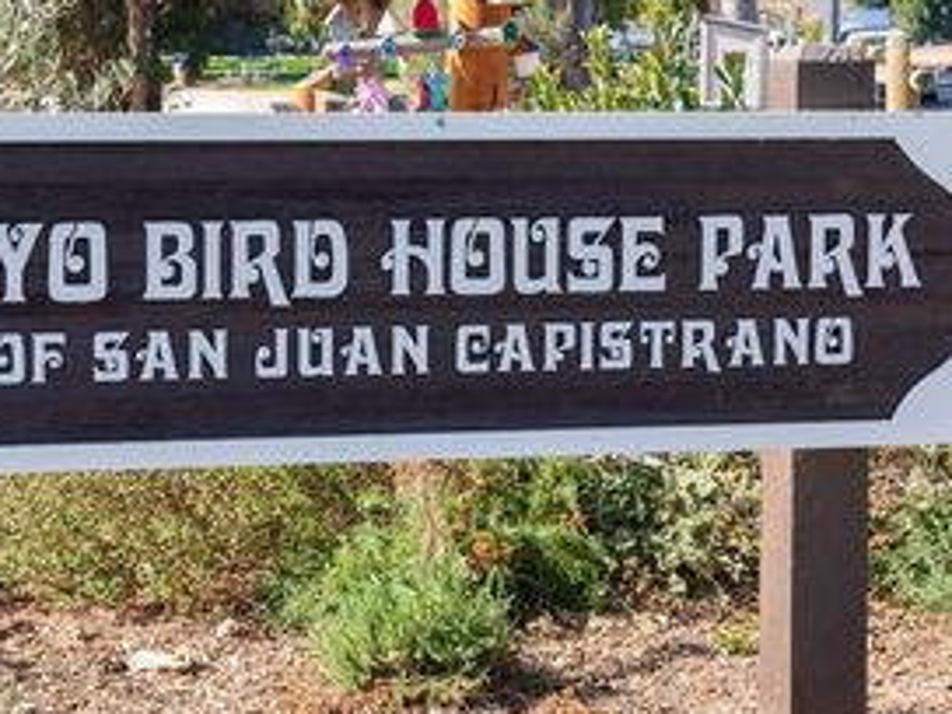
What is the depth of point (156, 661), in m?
5.836
